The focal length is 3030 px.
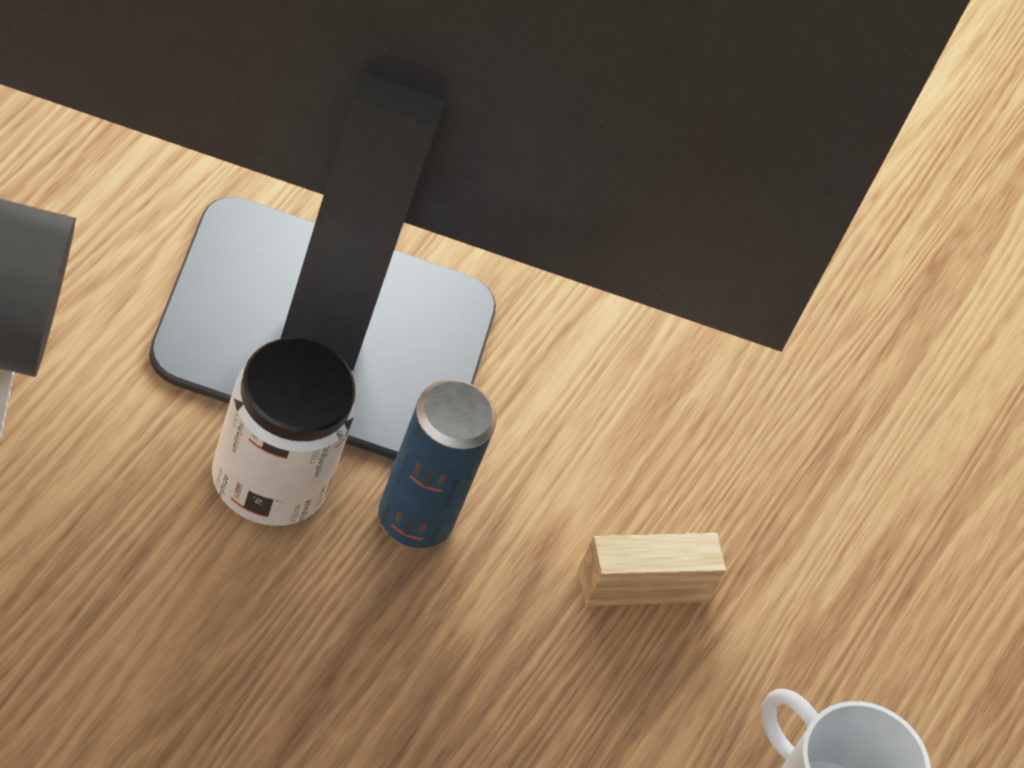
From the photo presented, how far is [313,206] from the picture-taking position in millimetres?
2187

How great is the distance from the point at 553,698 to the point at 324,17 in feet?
1.562

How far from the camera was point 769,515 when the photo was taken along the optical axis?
2127 millimetres

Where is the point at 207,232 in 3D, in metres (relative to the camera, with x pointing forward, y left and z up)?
(2.139, 0.215, 0.107)

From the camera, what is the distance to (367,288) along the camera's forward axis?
202.6 cm

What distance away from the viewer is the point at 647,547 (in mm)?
2035

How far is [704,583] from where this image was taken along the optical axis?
2050 mm

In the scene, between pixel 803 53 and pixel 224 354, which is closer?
pixel 803 53

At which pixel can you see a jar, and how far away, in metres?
(284,431), 1.934 metres

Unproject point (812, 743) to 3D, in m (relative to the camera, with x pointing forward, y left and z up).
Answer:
(1.988, -0.197, -0.236)

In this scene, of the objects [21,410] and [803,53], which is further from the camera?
[21,410]

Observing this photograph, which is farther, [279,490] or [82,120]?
[82,120]

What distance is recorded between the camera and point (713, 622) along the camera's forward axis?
206.6 centimetres

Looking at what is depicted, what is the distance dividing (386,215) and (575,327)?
0.860 feet

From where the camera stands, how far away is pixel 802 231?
192.1cm

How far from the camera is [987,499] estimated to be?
7.155ft

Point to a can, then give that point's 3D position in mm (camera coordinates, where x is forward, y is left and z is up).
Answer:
(436, 463), at (1955, 49, -51)

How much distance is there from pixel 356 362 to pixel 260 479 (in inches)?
6.29

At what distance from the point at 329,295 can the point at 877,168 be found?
39.9cm
